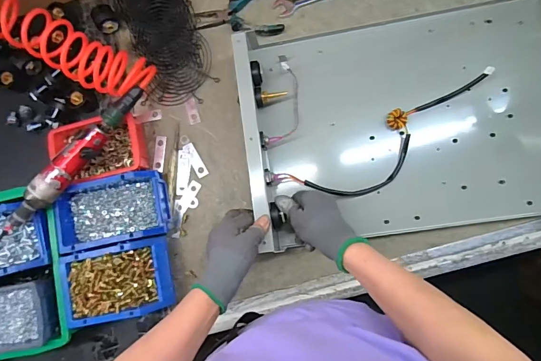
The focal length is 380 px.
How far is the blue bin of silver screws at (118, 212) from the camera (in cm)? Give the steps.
Edge pixels: (55, 220), (168, 196)
Actual span: about 18.2 cm
Span in pixels = sqrt((168 - 55)^2 + (220 - 196)^2) = 116 px
Depth = focal length * actual span / span in pixels = 380 * 18.2 / 116 = 59.6 cm
